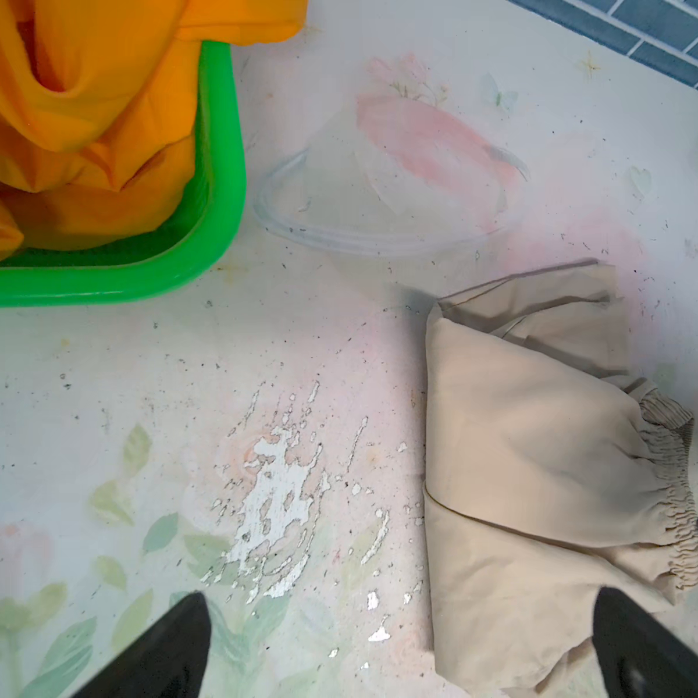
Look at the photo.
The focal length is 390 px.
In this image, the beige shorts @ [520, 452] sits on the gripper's right.
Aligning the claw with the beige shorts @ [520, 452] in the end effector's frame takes 0.091 m to the right and 0.085 m down.
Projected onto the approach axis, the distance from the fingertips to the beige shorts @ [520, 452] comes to 0.171 m.
